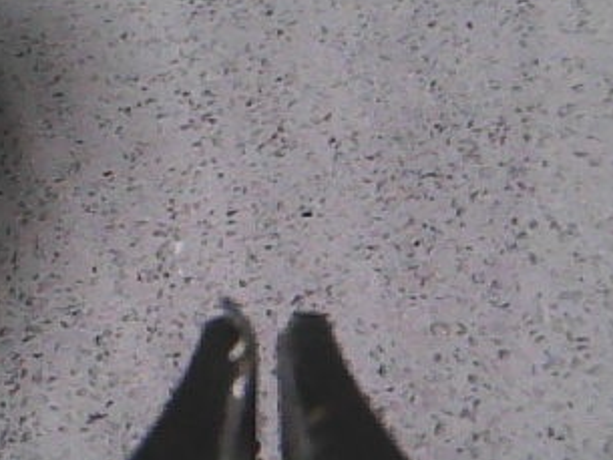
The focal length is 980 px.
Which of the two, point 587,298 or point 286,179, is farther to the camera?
point 286,179

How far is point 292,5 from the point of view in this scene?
317 millimetres

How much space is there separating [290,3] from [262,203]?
8.3cm

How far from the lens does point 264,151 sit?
0.28m

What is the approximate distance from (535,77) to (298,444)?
0.22 meters

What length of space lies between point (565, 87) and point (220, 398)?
214 mm

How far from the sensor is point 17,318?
0.831 feet

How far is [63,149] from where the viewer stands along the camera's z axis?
11.32 inches

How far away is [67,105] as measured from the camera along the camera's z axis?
11.75 inches

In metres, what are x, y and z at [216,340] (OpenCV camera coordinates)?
(-0.010, 0.012, 0.107)

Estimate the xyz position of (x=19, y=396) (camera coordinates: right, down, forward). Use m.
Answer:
(-0.069, 0.040, 0.240)

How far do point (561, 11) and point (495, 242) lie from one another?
0.09m

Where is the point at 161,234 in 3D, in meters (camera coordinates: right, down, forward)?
(-0.039, 0.001, 0.266)

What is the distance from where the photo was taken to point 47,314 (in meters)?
0.25

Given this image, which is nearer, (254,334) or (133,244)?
(254,334)

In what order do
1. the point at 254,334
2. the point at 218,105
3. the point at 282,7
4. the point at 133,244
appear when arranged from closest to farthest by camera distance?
1. the point at 254,334
2. the point at 133,244
3. the point at 218,105
4. the point at 282,7

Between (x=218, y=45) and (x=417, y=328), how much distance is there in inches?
4.69

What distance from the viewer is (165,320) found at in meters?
0.25

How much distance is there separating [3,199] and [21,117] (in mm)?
32

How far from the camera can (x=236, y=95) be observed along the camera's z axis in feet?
0.96

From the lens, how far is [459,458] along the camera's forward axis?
0.727 feet

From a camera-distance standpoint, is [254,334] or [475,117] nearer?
[254,334]

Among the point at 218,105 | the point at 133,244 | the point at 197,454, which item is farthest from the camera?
the point at 218,105
